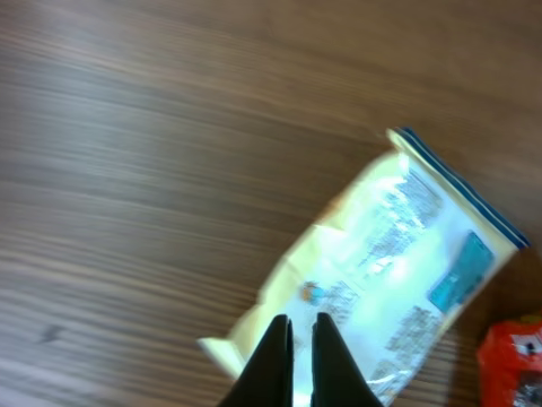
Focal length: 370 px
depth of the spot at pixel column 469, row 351 26.8 cm.
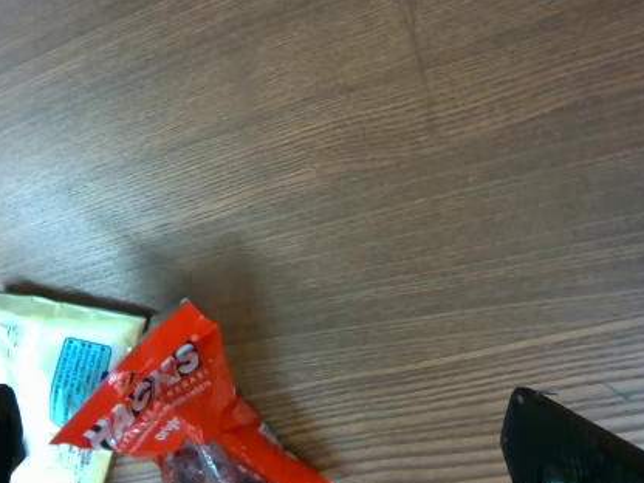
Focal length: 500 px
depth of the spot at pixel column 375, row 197 30.9 cm.
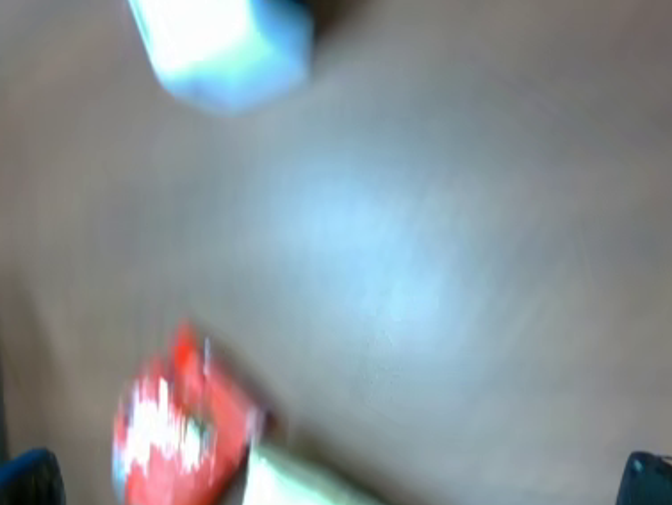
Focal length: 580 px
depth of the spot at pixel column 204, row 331 40.2 cm.
